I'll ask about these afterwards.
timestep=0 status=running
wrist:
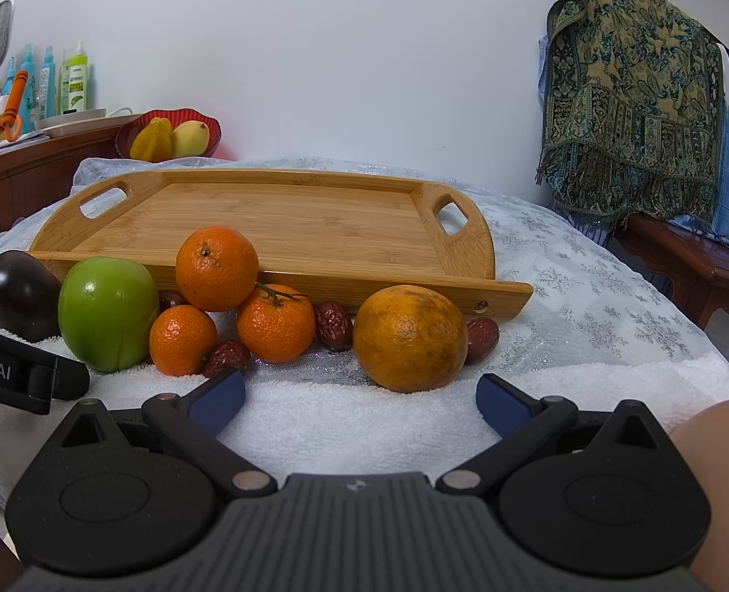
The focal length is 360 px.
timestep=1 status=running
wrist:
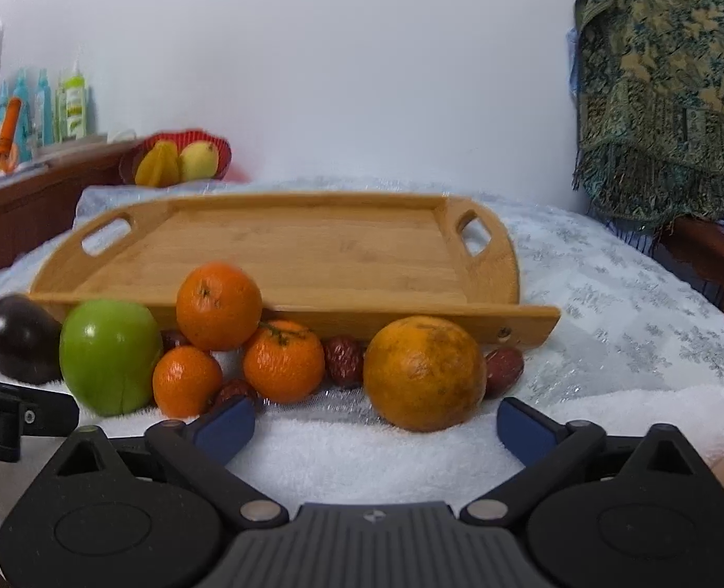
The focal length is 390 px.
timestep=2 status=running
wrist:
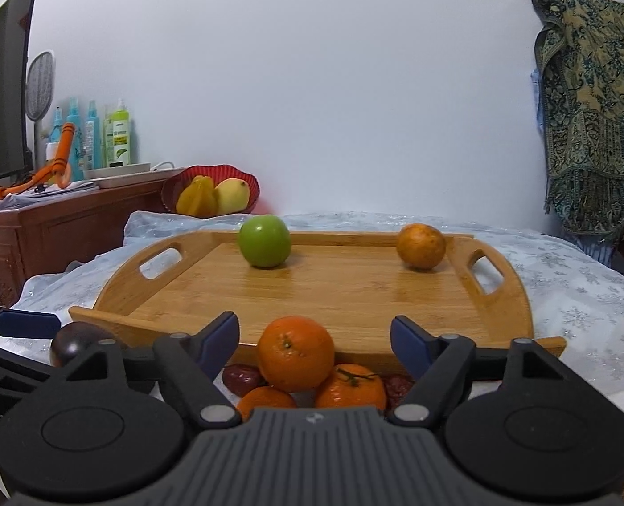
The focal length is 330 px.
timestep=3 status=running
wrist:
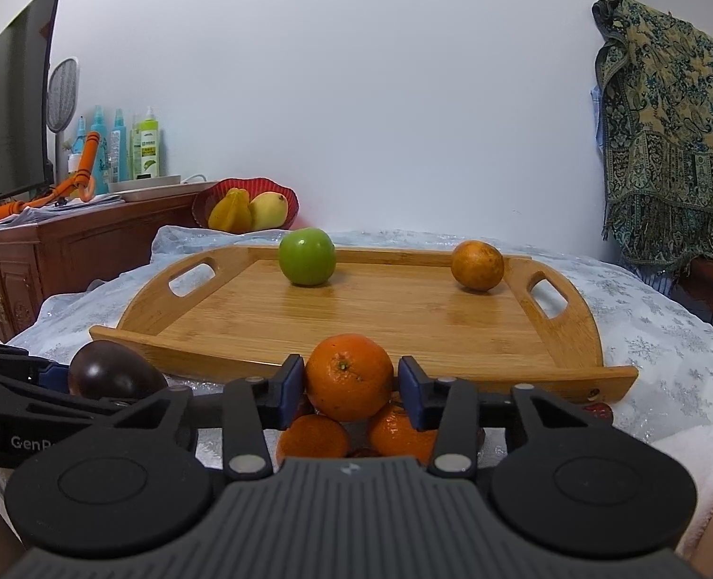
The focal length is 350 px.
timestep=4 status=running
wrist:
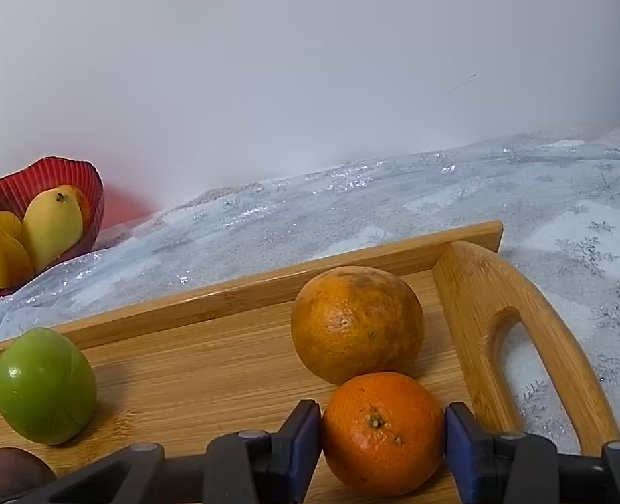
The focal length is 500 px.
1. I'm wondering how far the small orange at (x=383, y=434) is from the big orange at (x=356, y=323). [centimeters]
6.1 centimetres
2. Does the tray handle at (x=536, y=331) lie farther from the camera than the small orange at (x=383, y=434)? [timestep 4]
Yep
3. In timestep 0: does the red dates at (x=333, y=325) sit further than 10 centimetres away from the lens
Yep
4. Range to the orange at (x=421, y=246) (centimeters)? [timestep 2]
31.8 centimetres
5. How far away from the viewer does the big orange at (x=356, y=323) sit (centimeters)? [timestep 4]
18.0 centimetres
